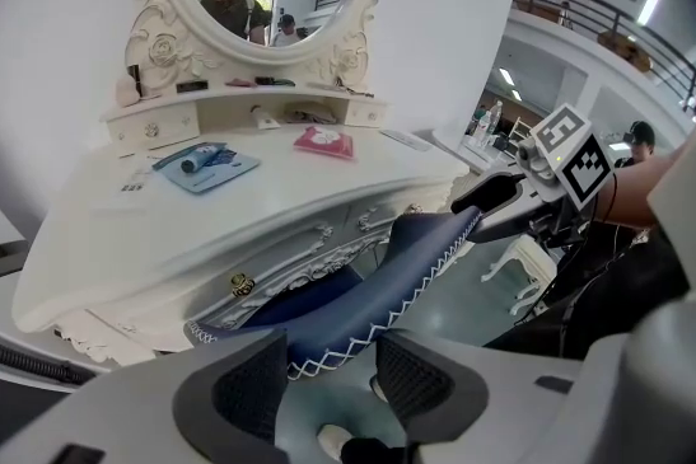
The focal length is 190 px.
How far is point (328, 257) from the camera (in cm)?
38.9
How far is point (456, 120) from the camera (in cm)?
112.8
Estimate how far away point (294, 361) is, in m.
0.087
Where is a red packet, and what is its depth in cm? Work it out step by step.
Pixel: (325, 140)
Edges: (300, 137), (353, 147)
Size in pixels = sqrt((353 - 300)^2 + (147 - 137)^2) = 54 px
Physical size: about 9.8 cm
Depth = focal length * physical size / size in pixels = 190 * 9.8 / 54 = 34.5 cm
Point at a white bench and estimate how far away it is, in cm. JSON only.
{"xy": [181, 233], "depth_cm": 16.2}
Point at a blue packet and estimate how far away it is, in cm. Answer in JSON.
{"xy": [208, 162], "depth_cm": 24.0}
